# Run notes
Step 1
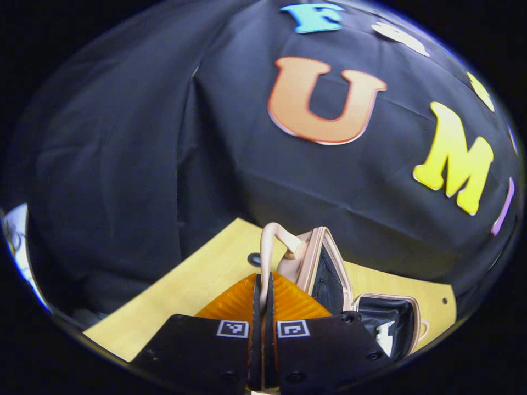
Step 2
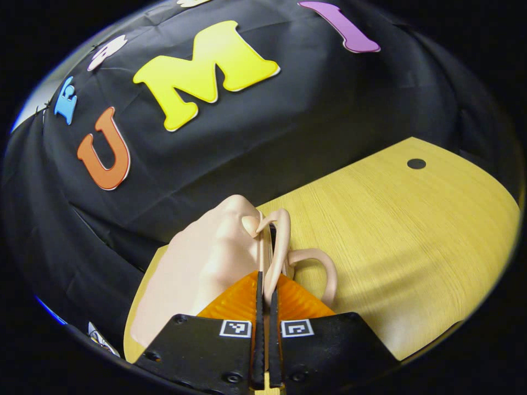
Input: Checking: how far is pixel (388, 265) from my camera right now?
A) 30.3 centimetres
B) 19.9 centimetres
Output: B)
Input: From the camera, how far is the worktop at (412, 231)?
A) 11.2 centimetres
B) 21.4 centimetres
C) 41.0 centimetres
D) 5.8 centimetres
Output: B)
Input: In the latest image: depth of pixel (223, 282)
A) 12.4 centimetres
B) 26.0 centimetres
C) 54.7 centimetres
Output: A)
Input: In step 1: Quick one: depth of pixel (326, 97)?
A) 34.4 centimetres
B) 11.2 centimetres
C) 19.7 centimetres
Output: A)
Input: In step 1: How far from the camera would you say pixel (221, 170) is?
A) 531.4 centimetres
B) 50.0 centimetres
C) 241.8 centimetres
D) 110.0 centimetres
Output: B)
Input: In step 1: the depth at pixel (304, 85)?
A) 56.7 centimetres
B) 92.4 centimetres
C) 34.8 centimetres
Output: C)
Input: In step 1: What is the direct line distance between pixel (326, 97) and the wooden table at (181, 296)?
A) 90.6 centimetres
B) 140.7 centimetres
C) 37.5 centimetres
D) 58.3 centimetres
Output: D)
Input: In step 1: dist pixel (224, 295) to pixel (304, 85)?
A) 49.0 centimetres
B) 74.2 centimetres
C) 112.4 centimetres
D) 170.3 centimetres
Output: A)
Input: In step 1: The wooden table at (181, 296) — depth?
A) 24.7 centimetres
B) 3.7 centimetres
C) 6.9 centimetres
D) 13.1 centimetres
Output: A)
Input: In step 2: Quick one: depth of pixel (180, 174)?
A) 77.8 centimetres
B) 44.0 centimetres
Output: B)
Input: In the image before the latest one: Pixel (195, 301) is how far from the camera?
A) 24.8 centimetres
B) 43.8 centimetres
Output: A)
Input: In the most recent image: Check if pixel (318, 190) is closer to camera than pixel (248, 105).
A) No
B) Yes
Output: A)
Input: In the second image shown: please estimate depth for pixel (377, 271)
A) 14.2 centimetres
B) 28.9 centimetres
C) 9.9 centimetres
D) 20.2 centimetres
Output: D)
